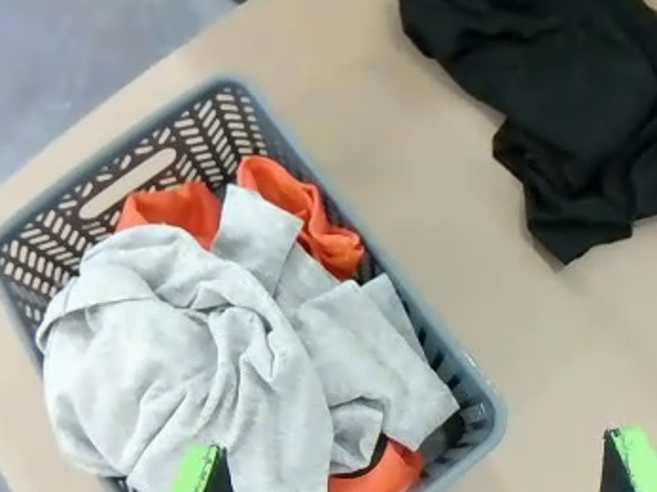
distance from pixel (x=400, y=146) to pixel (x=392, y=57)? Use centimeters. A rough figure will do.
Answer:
about 9 centimeters
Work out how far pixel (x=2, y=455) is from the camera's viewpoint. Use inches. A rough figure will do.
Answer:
about 21 inches
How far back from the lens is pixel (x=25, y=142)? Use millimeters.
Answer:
about 1646 millimeters
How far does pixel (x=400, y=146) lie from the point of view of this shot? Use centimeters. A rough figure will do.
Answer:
about 57 centimeters
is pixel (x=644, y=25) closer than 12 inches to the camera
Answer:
no
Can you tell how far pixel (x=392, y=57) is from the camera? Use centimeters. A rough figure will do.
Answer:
about 60 centimeters
